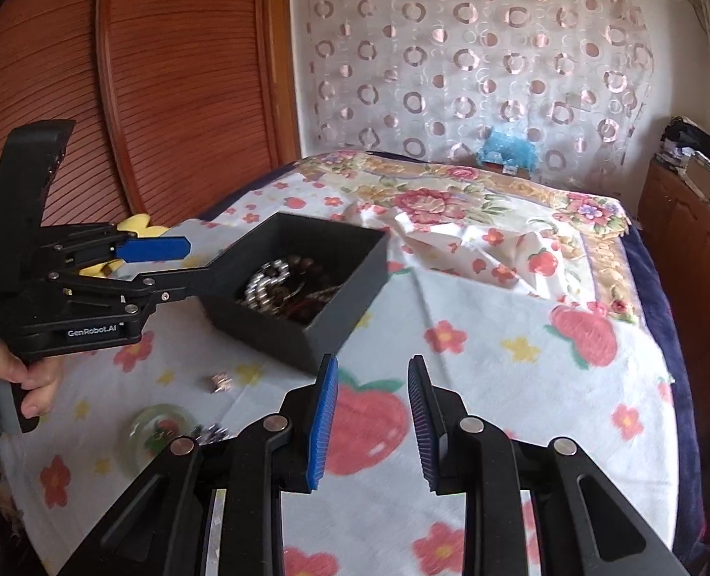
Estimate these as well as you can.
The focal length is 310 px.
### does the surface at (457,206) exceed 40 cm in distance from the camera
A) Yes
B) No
A) Yes

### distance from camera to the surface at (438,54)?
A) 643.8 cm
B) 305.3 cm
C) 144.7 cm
C) 144.7 cm

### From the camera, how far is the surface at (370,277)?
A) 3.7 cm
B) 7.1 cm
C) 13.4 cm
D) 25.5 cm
D) 25.5 cm

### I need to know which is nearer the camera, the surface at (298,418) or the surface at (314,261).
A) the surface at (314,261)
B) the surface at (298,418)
B) the surface at (298,418)

